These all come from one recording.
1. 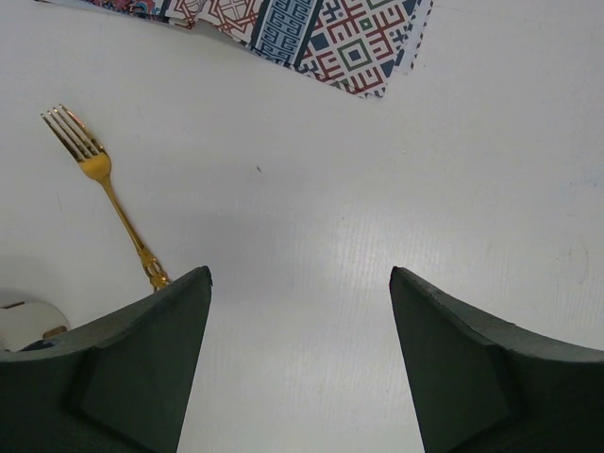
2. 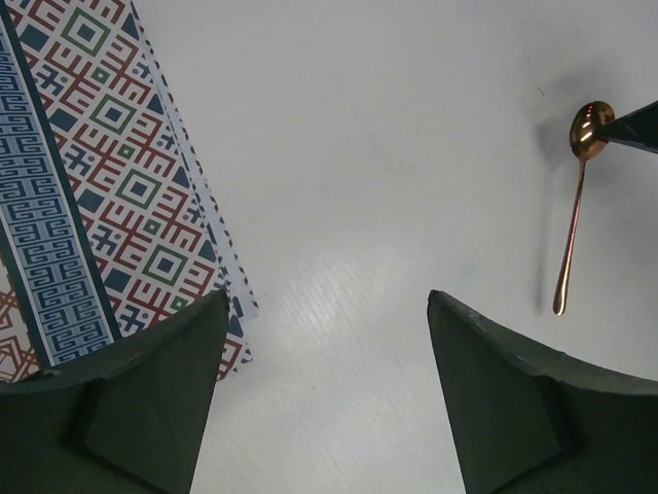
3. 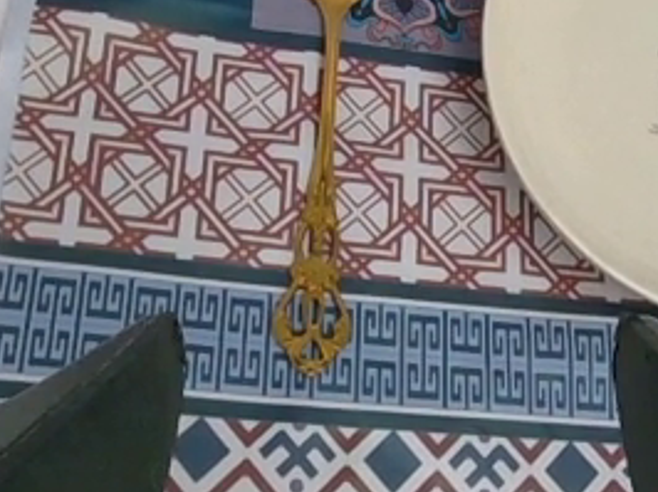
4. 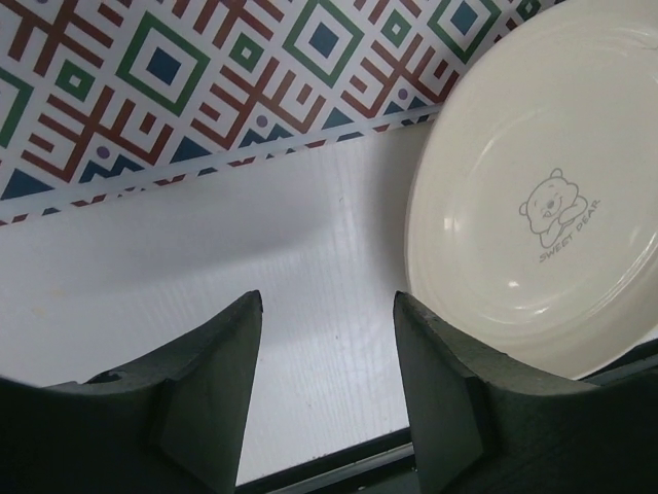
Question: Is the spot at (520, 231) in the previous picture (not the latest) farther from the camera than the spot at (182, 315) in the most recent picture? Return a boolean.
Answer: True

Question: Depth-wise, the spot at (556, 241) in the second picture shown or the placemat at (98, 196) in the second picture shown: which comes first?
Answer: The placemat at (98, 196) in the second picture shown

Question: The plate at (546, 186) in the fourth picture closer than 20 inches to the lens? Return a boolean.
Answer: True

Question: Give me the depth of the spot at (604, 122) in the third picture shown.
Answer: 14.3 inches

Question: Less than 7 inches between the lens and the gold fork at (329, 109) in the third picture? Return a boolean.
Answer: False

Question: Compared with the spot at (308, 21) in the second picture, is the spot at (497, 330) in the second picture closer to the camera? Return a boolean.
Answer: True

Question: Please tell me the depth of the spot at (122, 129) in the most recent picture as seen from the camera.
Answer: 6.0 inches

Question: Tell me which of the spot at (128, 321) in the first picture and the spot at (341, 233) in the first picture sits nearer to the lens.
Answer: The spot at (128, 321) in the first picture

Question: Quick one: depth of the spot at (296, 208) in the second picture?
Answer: 13.5 inches

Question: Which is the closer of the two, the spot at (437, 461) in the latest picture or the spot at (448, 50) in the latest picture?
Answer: The spot at (437, 461) in the latest picture

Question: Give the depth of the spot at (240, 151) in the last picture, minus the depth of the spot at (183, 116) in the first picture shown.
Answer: -6.7 inches

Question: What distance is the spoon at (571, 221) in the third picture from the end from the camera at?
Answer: 16.8 inches

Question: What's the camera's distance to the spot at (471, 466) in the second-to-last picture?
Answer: 12.5 inches

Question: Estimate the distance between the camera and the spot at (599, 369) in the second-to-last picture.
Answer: 13.2 inches

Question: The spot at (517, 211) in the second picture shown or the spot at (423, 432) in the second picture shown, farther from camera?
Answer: The spot at (517, 211) in the second picture shown

